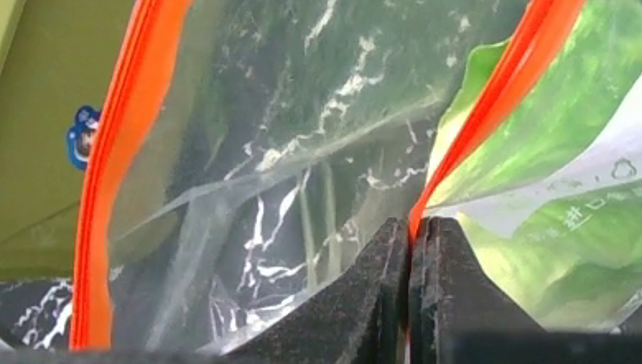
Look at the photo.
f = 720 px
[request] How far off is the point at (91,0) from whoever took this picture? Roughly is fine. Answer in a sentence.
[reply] Seen from the camera, the point at (91,0) lies at a depth of 37 cm.
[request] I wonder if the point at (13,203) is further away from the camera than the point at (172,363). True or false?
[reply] true
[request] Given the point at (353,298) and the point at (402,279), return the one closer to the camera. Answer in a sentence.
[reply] Checking the point at (353,298) against the point at (402,279), the one with less depth is the point at (353,298).
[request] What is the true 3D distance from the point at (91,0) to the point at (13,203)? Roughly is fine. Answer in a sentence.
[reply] As the crow flies, the point at (91,0) to the point at (13,203) is 10 cm.
